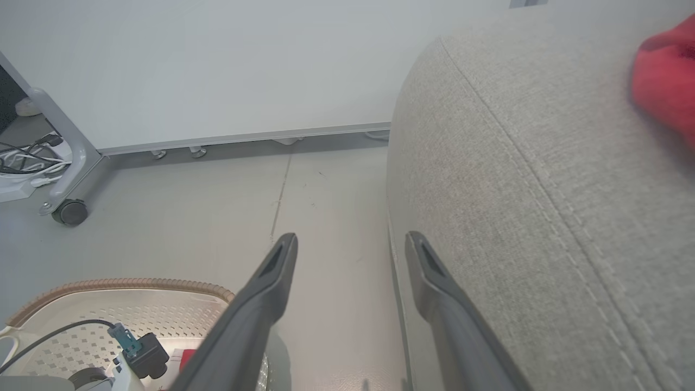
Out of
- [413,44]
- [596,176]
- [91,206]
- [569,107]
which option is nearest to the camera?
[596,176]

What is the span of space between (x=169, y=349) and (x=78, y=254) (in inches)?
14.41

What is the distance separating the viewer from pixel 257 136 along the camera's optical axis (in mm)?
648

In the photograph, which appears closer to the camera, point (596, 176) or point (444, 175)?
point (596, 176)

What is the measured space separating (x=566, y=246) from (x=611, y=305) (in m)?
0.024

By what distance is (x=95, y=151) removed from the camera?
64.9 centimetres

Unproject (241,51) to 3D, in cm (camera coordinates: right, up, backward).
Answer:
(-20.5, 32.0, -50.4)

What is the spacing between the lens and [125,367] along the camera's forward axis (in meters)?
0.257

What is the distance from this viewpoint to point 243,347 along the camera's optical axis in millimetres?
64

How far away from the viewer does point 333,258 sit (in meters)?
0.495

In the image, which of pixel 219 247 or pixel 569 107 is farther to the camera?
pixel 219 247

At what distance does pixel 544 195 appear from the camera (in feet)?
0.369

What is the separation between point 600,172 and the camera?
10.3 centimetres

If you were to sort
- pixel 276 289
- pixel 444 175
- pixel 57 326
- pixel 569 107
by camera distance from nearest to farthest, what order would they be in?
pixel 276 289 < pixel 569 107 < pixel 444 175 < pixel 57 326

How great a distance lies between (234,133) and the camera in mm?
640

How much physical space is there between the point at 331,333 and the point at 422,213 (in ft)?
0.946

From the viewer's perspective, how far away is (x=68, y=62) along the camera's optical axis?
495 millimetres

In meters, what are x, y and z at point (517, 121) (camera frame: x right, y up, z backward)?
(0.091, 0.052, -0.141)

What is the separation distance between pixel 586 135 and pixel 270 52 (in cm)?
54.9

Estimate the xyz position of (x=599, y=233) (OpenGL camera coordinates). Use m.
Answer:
(0.090, -0.006, -0.093)

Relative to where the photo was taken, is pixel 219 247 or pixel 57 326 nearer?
pixel 57 326

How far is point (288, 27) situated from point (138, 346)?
53.7 centimetres

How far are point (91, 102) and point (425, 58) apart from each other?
0.716 metres
